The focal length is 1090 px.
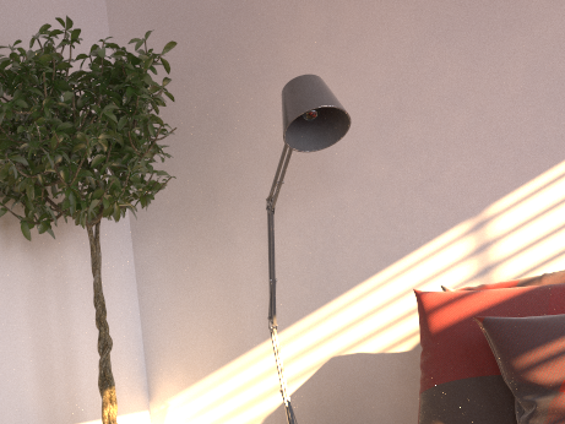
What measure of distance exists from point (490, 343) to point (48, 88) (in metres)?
1.73

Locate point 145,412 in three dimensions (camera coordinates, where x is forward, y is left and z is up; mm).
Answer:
(4267, 545, -799)

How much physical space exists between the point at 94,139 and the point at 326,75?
0.88 metres

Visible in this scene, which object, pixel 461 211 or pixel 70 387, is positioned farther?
pixel 70 387

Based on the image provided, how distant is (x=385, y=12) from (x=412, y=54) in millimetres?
177

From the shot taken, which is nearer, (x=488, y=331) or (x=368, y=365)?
(x=488, y=331)

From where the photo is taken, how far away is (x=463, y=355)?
8.99ft

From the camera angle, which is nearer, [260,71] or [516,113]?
[516,113]

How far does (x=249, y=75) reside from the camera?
3994mm

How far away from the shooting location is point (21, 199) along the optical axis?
11.9 feet

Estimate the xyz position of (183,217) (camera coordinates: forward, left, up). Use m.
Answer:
(4.19, 0.38, -0.02)

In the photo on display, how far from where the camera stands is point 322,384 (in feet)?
12.5

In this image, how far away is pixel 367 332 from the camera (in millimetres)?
3690

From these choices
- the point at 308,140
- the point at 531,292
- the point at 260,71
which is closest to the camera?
the point at 531,292

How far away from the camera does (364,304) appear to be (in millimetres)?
3698

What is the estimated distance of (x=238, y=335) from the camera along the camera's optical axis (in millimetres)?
4022

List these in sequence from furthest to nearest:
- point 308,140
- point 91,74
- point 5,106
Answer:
point 91,74, point 5,106, point 308,140

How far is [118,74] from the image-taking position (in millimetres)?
3621

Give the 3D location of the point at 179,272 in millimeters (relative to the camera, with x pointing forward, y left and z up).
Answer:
(4197, 400, -236)

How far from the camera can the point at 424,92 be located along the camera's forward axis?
3.57 metres

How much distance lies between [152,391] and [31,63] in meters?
1.50

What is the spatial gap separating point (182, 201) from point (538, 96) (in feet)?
4.76

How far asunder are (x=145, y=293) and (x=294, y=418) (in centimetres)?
103
